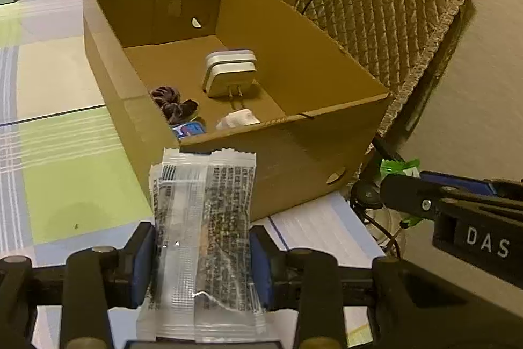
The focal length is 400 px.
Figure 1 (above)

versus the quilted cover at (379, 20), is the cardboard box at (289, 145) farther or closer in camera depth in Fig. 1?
closer
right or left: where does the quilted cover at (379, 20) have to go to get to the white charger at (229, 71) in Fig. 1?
left
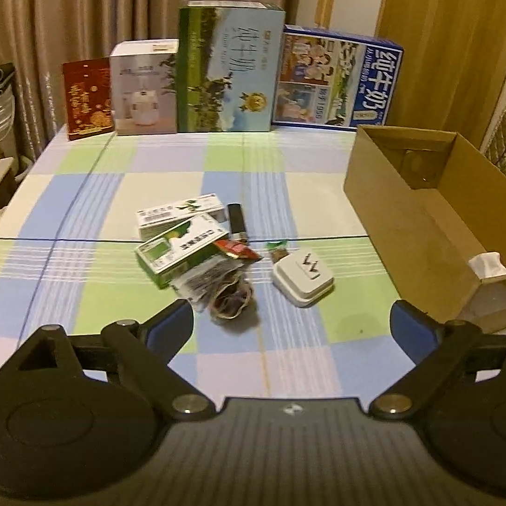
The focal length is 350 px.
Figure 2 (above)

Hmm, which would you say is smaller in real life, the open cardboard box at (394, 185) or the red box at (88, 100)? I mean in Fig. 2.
the red box
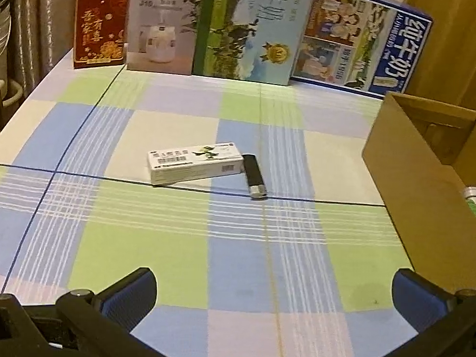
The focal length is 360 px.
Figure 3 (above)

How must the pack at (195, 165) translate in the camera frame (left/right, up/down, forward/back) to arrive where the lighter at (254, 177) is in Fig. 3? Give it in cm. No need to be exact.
right by 7 centimeters; down by 1 centimeter; forward by 4 centimeters
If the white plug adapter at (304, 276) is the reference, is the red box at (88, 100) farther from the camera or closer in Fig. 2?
farther
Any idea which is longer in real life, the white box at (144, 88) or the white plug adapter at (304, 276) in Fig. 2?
the white box
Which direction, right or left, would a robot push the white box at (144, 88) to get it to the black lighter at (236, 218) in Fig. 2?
right
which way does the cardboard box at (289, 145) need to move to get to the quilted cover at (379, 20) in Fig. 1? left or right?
right
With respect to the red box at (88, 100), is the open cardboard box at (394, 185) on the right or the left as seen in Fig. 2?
right
